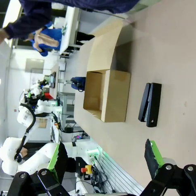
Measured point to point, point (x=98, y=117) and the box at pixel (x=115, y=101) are 106 mm apart.
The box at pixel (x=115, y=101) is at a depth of 506 mm.
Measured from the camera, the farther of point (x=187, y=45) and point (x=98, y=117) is point (x=98, y=117).
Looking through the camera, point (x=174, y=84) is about 343 mm away.
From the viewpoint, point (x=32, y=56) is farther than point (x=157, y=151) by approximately 5389 mm.
